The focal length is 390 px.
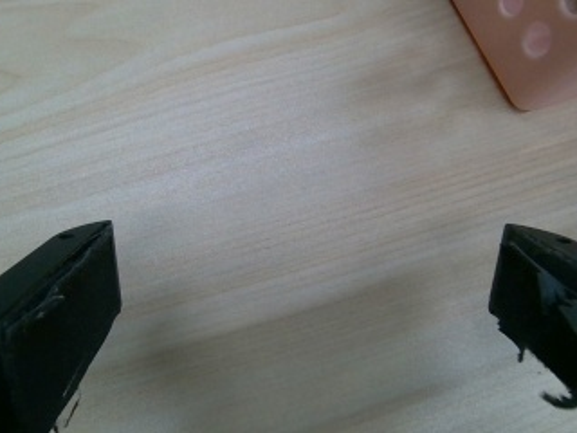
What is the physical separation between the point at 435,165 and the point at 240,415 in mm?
96

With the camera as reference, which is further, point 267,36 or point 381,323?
point 267,36

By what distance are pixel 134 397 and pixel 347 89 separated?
0.12 meters

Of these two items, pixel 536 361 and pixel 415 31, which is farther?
pixel 415 31

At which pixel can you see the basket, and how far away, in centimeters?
[552,46], 11.2 centimeters

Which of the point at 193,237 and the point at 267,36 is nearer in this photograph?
the point at 193,237

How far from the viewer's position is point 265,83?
0.437 feet

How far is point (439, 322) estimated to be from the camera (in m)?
0.12

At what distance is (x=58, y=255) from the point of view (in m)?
0.07

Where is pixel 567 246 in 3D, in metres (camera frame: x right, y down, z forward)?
(0.054, 0.006, 0.078)

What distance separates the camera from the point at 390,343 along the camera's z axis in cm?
11.4

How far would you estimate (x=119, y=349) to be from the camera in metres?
0.11

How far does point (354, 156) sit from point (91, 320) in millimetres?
90

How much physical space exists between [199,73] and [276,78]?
2.7cm

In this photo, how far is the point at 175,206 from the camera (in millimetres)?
119

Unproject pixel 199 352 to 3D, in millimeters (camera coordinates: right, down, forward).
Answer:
(-25, 38, 109)

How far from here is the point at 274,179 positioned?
0.408 feet

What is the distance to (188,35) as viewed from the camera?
13.6 cm
